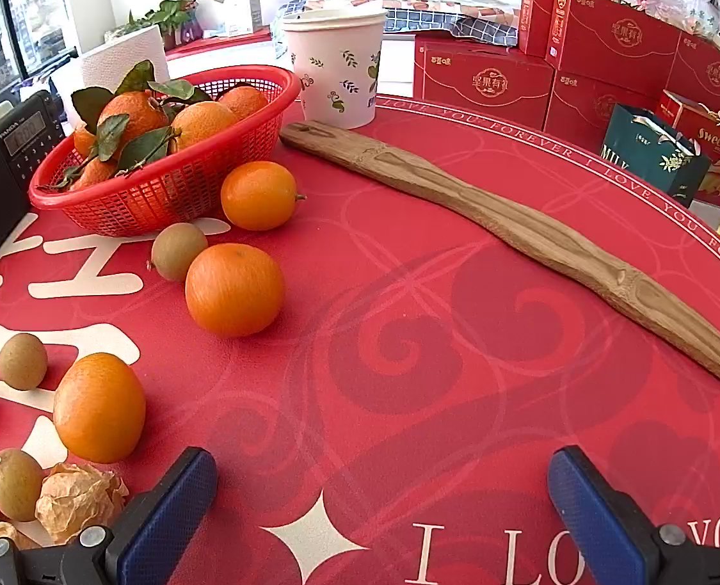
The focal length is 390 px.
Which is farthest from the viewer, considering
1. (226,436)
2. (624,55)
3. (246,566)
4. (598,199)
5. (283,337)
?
(624,55)

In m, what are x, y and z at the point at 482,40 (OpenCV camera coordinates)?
(0.403, -0.890, 1.113)

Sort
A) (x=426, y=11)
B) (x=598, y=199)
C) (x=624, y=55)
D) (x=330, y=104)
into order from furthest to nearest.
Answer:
(x=426, y=11) → (x=624, y=55) → (x=330, y=104) → (x=598, y=199)

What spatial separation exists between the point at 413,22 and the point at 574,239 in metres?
1.31

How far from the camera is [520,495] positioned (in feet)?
0.33

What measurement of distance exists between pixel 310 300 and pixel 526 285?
3.53 inches

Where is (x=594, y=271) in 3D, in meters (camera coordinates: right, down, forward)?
(0.101, -0.012, 0.150)

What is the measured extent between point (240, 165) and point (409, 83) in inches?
53.28

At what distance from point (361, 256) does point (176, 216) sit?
9.7 cm

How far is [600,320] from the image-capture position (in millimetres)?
142

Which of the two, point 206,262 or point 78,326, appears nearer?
point 206,262

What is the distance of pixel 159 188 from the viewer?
0.515 ft

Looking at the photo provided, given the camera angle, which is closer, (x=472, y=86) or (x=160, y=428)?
(x=160, y=428)

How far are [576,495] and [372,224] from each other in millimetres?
143

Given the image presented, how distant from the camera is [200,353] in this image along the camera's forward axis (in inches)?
5.51

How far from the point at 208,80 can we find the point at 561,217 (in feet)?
0.85

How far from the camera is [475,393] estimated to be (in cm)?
12.4

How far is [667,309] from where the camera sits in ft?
0.44

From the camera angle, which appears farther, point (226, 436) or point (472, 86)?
point (472, 86)

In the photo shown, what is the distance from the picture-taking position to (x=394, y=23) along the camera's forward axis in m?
1.12

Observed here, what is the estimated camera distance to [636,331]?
0.14 meters

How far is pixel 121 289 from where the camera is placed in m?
0.17

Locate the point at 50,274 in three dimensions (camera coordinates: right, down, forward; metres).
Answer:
(-0.186, -0.017, 0.183)
